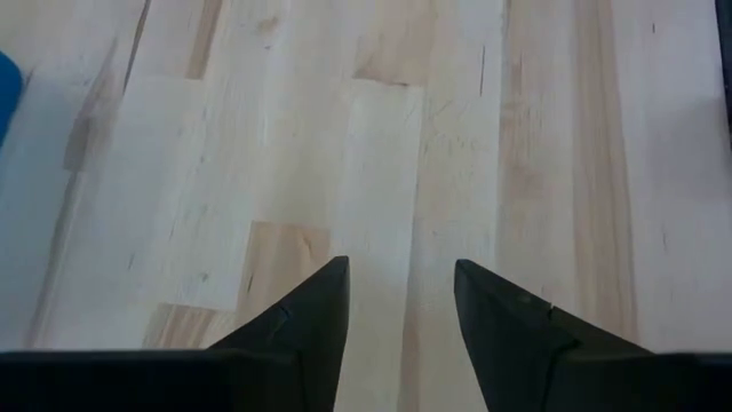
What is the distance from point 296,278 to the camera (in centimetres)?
19.5

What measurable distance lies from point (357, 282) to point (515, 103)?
0.458 ft

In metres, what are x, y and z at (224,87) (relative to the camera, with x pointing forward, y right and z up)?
(0.216, -0.085, 0.072)

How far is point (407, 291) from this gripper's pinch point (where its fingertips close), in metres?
0.089

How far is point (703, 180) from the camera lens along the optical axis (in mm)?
212

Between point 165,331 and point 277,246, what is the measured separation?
0.070 metres

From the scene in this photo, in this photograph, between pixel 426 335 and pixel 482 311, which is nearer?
pixel 482 311

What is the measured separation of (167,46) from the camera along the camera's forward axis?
0.221 m

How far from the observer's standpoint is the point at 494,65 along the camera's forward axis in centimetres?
22.5

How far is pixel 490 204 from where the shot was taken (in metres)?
0.206

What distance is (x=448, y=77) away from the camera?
22.2 cm

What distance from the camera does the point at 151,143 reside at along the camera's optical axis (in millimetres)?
207

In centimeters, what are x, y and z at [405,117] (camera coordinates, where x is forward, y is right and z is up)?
(21.6, 2.1, 5.4)

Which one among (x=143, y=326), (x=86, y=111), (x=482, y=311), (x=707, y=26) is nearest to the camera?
(x=482, y=311)

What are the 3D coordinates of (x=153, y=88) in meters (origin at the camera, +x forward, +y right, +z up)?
(0.215, -0.126, 0.071)

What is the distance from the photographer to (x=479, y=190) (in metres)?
0.208

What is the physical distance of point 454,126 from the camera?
0.707 ft

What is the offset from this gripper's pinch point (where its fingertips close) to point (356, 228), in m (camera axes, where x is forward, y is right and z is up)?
(0.092, -0.017, 0.009)

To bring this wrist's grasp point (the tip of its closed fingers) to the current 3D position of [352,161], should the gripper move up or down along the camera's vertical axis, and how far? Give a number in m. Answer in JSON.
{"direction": "up", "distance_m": 0.046}

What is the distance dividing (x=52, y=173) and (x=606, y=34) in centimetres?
33.8

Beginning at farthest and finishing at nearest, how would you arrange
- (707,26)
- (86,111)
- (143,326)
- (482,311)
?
(707,26), (86,111), (143,326), (482,311)

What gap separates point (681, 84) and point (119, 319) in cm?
34.8

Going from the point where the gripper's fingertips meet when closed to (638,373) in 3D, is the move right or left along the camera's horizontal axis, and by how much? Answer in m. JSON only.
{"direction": "right", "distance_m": 0.021}

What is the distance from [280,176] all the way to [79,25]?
157 mm

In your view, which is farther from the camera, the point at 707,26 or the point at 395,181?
the point at 707,26

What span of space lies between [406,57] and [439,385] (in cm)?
18.5
